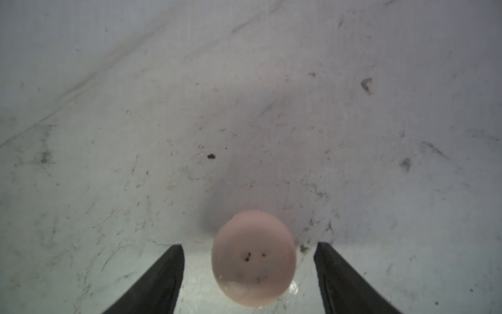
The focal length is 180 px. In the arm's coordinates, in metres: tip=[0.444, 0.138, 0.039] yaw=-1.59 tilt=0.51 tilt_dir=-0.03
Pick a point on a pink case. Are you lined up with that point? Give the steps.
Pink case: pixel (254, 258)
Where the gripper would land: (249, 254)
Error right in the image ≈ 0.003 m
Error up in the image ≈ 0.002 m
Image right, in the arm's axes = (cos(yaw), sin(yaw)) = (cos(-1.59), sin(-1.59)) = (-0.019, -1.000)
Image up, in the arm's axes = (-sin(yaw), cos(yaw)) = (1.000, -0.019)
Move = error right * image right + error up * image up = 0.003 * (-0.019, -1.000) + 0.002 * (1.000, -0.019) = (0.002, -0.003) m
Target = tip + move = (0.444, 0.138) + (0.002, -0.003) = (0.446, 0.135) m
Length of the move = sqrt(0.002^2 + (-0.003)^2) = 0.004 m
Lined up (within 0.02 m)? 0.004 < 0.02, so yes
